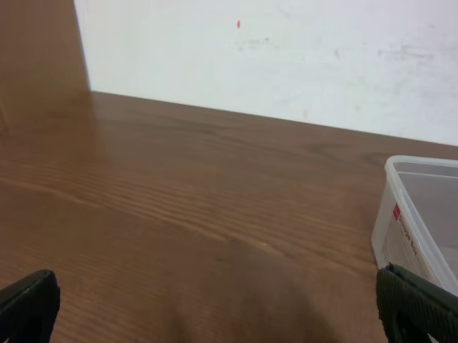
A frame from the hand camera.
Operator: For alignment with the box seen at <452, 230>, would you move the gripper left or right?
Robot: Easy: right.
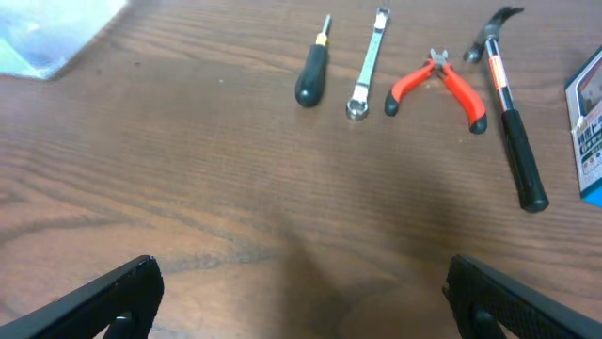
Operator: For alignment with the box seen at <584, 85>, would you move the gripper left or right?
Robot: Easy: right.
